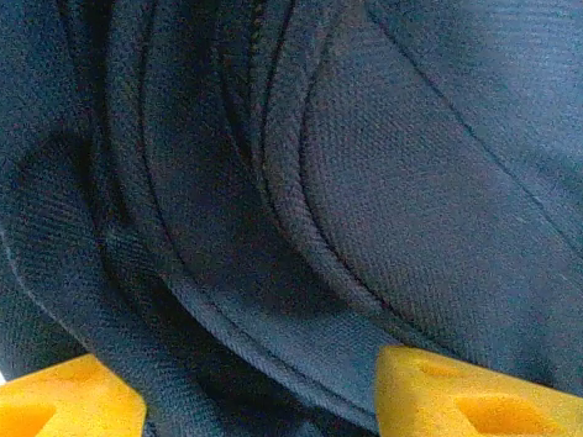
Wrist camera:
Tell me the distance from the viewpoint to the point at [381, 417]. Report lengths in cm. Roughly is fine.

9 centimeters.

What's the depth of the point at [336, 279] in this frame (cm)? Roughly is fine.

8 centimeters.

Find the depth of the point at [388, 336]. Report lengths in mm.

101 millimeters.

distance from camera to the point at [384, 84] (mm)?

73 millimeters.

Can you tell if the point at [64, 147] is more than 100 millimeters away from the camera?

No.

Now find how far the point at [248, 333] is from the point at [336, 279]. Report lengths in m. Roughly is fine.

0.02 meters.

